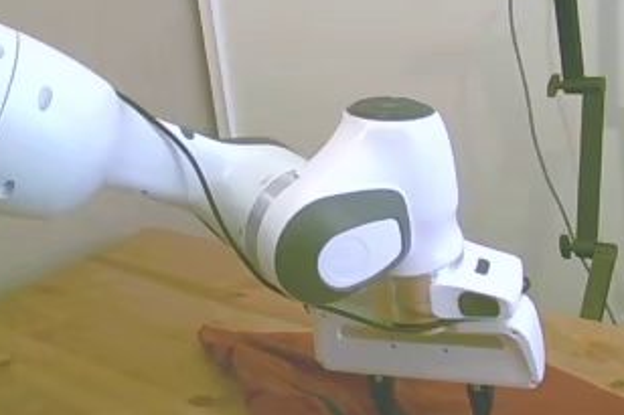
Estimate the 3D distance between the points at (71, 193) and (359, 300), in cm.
31.1
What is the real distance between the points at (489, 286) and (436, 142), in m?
0.126
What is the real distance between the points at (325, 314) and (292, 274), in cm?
15.5
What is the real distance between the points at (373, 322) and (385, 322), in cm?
1.1
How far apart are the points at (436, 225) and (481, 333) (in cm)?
11.0
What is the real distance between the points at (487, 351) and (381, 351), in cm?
9.1
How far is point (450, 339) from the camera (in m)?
0.675
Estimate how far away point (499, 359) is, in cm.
66.2
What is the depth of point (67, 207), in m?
0.493
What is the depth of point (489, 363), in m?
0.667
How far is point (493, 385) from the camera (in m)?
0.683
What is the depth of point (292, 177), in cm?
60.2
